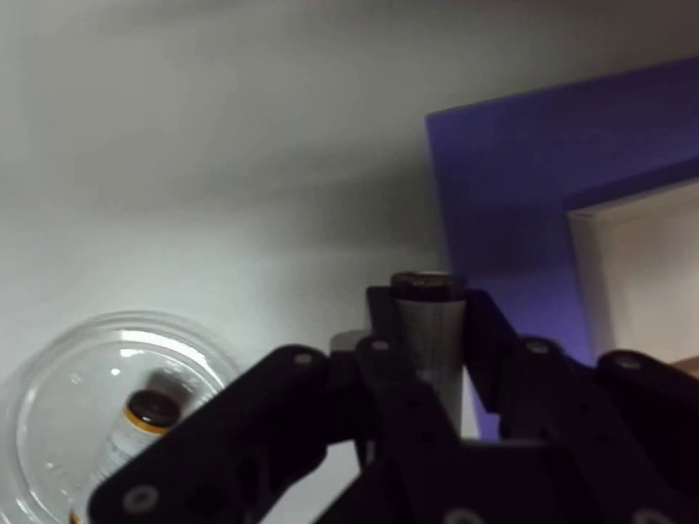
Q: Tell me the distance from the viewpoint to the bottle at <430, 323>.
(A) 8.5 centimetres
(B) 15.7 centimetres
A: (B) 15.7 centimetres
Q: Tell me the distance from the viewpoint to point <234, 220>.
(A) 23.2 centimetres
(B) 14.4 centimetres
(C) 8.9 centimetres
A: (A) 23.2 centimetres
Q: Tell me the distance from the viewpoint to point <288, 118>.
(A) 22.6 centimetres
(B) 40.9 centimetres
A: (A) 22.6 centimetres
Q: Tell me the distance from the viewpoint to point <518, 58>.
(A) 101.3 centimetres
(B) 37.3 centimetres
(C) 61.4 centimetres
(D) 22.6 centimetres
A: (D) 22.6 centimetres
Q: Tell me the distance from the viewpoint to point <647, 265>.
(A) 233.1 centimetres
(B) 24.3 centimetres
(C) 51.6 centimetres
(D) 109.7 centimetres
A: (B) 24.3 centimetres
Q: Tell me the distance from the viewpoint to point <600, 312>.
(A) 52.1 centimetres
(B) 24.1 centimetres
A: (B) 24.1 centimetres
